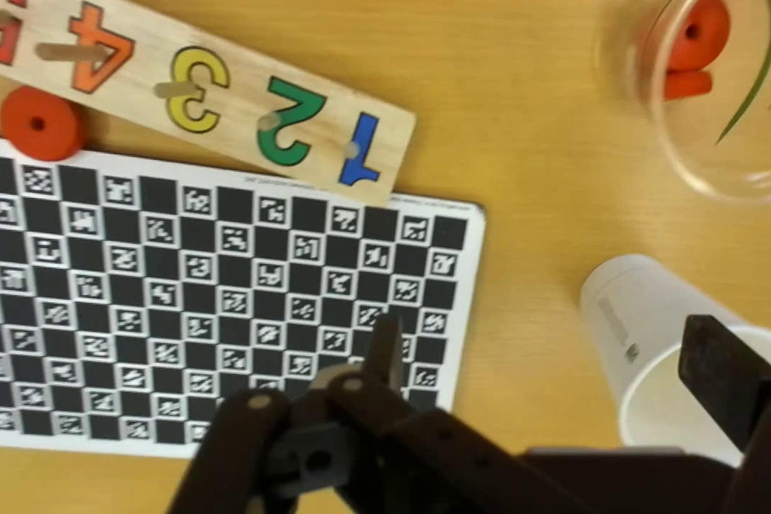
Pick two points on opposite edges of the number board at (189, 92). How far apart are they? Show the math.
Actual size ≈ 5.4 cm
Opposite edges: (174, 137), (211, 34)
Size in pixels = √((211 − 174)² + (137 − 34)²) = 109 px
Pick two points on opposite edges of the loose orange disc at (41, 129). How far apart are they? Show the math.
Actual size ≈ 3.3 cm
Opposite edges: (31, 157), (54, 95)
Size in pixels = √((54 − 31)² + (157 − 95)²) = 66 px
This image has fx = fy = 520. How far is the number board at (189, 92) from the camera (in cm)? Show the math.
Distance = focal length × actual size ÷ size in pixels = 520 × 5.4 ÷ 109 = 25.8 cm
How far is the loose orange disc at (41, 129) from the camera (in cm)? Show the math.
Distance = focal length × actual size ÷ size in pixels = 520 × 3.3 ÷ 66 = 26.0 cm
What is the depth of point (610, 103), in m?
0.284
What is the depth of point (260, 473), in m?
0.090
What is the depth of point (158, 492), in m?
0.383
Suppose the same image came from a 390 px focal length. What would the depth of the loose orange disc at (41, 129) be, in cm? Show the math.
Distance = focal length × actual size ÷ size in pixels = 390 × 3.3 ÷ 66 = 19.5 cm
